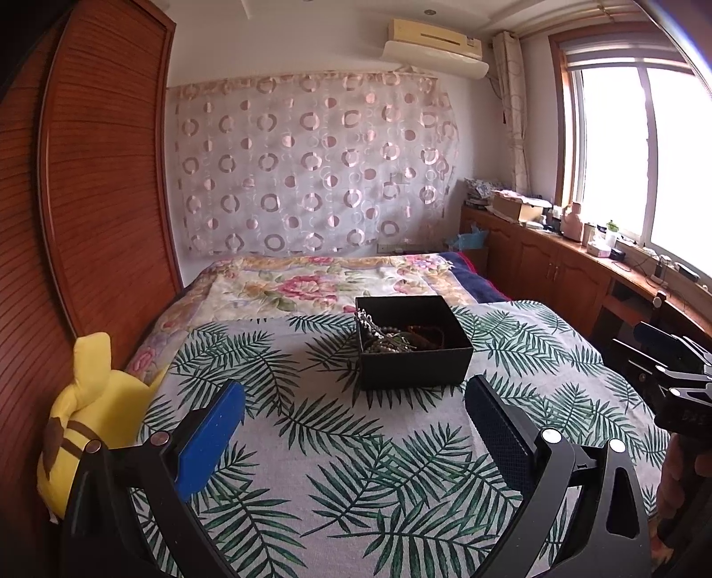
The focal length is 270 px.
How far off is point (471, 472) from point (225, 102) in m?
2.371

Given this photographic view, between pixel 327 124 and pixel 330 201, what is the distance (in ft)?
2.015

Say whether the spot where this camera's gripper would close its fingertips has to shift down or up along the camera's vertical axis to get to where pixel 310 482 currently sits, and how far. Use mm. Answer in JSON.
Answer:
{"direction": "down", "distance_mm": 124}

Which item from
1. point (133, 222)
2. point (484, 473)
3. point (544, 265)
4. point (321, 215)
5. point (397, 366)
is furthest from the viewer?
point (321, 215)

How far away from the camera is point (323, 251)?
86.29 inches

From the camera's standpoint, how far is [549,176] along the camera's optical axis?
152.8cm

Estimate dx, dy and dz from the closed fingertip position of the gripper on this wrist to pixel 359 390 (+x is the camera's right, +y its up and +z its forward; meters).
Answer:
(0.005, -0.067, 0.176)

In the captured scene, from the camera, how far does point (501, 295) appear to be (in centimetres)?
112.5

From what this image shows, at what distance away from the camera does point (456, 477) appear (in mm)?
201

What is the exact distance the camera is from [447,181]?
203.5 cm

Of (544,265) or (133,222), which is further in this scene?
(544,265)

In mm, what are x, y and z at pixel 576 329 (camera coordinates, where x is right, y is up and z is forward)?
(1194, -145, 1114)

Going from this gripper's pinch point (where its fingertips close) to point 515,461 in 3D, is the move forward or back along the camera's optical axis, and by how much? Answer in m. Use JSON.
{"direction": "back", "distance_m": 0.068}

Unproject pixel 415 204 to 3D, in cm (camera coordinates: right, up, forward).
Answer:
(49.2, 80.0, 209.8)

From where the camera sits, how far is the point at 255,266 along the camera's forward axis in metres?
1.360

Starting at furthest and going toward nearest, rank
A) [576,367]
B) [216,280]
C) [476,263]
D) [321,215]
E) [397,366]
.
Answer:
[321,215] > [476,263] > [216,280] > [576,367] > [397,366]

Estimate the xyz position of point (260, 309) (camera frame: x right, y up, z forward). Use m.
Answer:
(-0.368, -0.025, 1.018)

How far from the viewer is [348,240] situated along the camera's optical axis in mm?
2183

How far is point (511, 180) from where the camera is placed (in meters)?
1.862

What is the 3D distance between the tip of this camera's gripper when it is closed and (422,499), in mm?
155

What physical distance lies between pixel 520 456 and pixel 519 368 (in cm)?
32.3

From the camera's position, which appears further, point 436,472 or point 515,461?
point 436,472

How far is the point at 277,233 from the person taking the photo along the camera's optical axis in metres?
2.056

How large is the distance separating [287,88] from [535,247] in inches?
80.72

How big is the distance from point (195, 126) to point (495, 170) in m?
2.561

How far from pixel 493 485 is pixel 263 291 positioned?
3.645 ft

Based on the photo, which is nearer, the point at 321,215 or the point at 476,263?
the point at 476,263
